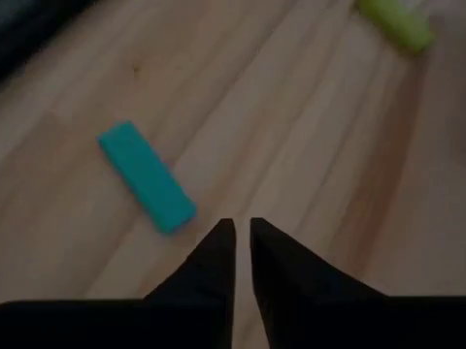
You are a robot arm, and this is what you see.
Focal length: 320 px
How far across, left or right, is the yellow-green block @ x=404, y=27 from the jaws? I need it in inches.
right: 6.2 in
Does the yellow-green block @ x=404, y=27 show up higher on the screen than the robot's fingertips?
yes
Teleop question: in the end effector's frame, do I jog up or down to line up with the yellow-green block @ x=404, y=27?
up
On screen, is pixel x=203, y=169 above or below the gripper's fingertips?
above
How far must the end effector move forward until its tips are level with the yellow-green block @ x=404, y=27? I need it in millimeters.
206 mm
